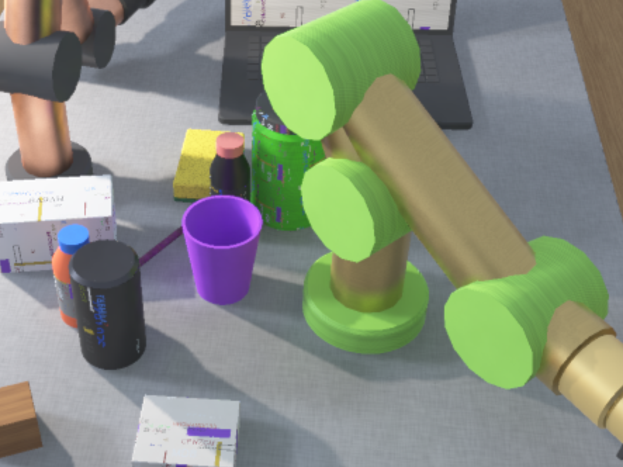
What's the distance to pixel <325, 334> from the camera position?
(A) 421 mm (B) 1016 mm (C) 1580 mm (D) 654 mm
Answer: (B) 1016 mm
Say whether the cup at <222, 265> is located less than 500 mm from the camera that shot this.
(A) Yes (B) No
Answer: (B) No
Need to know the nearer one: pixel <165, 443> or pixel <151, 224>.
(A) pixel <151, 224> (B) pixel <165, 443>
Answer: (B) pixel <165, 443>
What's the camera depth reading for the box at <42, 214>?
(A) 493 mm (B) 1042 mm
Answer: (B) 1042 mm
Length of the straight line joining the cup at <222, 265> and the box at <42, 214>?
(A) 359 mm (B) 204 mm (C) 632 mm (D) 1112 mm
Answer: (B) 204 mm
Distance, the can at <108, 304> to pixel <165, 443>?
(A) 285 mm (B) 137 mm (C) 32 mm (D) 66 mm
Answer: (B) 137 mm
